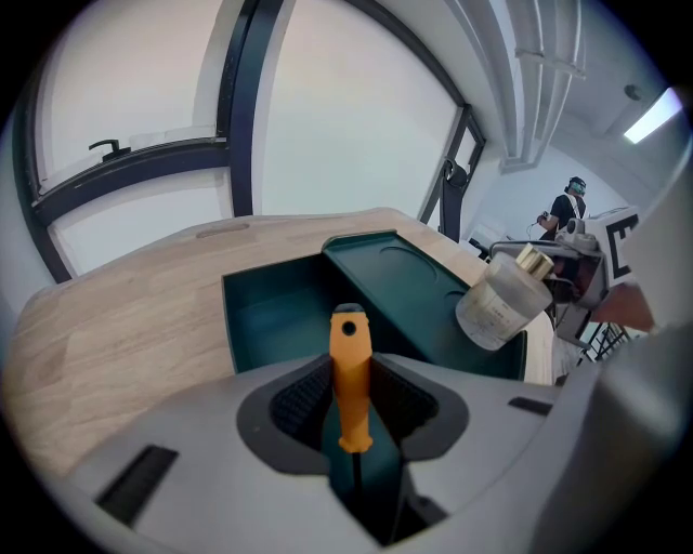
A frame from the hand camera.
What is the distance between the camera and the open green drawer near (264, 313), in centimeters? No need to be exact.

17 centimeters

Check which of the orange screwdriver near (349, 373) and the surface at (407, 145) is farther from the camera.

the surface at (407, 145)

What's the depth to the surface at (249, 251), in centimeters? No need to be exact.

26 centimeters

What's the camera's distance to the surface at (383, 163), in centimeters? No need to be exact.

90 centimeters

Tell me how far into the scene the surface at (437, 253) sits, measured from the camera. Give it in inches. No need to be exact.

17 inches

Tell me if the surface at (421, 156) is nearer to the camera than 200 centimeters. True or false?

true

